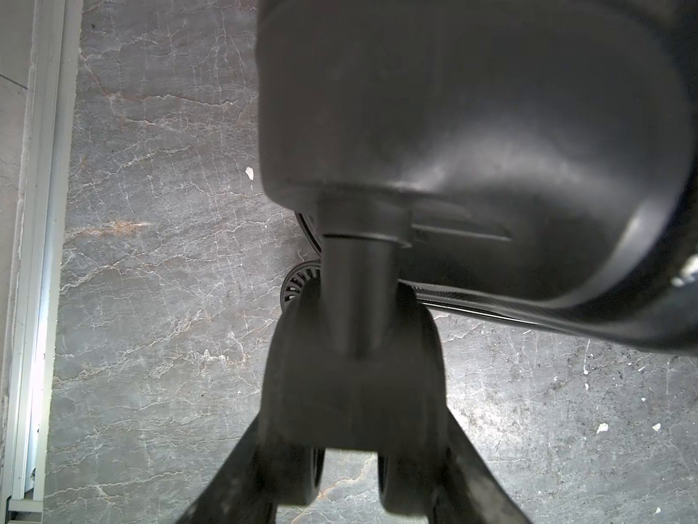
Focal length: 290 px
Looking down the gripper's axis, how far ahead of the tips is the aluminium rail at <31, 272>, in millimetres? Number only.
164

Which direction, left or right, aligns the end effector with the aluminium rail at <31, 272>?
left

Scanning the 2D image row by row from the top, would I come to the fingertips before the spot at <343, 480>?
yes

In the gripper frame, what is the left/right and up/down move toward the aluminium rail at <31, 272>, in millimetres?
287 left; 44 down

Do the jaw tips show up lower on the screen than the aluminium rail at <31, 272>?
yes

